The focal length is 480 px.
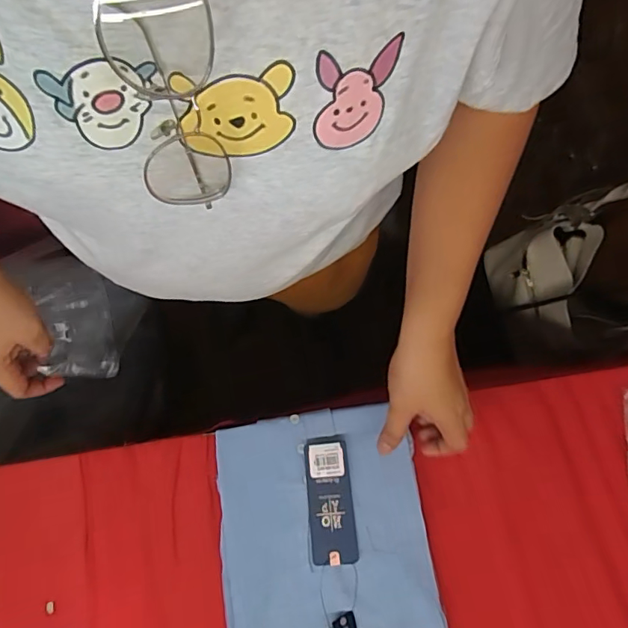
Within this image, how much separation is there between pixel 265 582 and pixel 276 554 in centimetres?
2.7

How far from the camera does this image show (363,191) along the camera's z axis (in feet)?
0.96

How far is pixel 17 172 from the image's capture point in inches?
9.73

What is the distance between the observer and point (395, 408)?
477 mm

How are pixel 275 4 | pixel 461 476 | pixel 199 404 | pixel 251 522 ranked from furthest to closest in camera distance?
pixel 199 404, pixel 461 476, pixel 251 522, pixel 275 4

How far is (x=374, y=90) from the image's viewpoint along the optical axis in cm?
23.4

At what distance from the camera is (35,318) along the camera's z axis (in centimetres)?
47.2

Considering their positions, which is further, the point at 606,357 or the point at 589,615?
the point at 606,357

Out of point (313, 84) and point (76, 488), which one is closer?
point (313, 84)

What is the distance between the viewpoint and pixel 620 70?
67.5cm

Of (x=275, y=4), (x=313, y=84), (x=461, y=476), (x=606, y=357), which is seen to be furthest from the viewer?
(x=606, y=357)

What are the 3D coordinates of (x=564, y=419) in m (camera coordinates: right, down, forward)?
(0.284, 0.118, 0.581)

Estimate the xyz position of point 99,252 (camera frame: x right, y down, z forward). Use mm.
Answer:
(-179, -52, 388)

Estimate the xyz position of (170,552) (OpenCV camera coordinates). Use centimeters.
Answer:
(-16.1, 26.3, 53.6)

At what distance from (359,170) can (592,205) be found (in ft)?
1.86

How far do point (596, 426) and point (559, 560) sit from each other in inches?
5.92

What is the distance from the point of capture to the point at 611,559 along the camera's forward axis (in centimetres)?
53.8

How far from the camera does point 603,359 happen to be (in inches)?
28.01

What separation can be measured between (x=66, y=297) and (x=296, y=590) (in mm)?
402

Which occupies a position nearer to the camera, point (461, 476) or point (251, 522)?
point (251, 522)

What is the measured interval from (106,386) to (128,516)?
567 millimetres

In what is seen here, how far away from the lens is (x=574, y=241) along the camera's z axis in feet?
2.61

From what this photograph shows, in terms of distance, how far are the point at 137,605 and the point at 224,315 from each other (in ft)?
3.08
